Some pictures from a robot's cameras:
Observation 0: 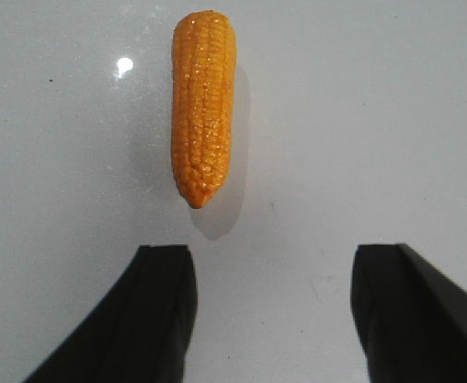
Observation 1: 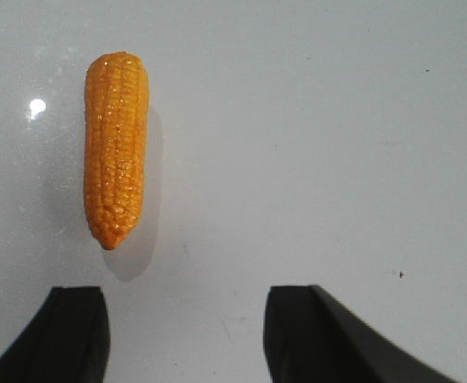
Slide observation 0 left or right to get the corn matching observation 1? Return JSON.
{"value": "left"}
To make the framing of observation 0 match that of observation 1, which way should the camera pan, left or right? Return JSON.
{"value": "right"}
